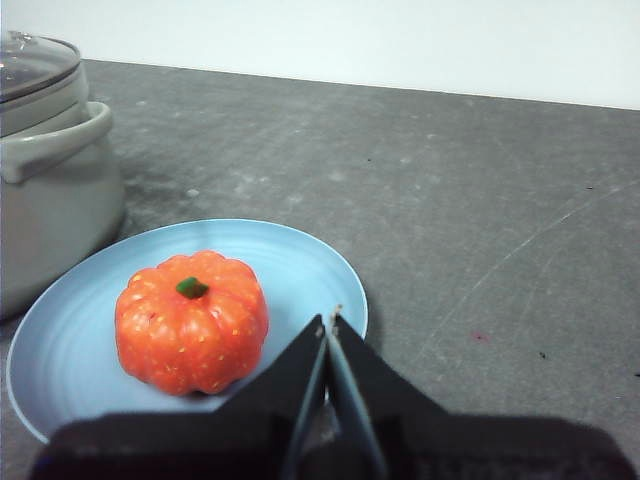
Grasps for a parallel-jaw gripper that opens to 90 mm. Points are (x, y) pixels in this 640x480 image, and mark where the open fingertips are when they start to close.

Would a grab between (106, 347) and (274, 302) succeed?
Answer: Yes

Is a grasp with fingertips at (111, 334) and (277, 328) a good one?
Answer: Yes

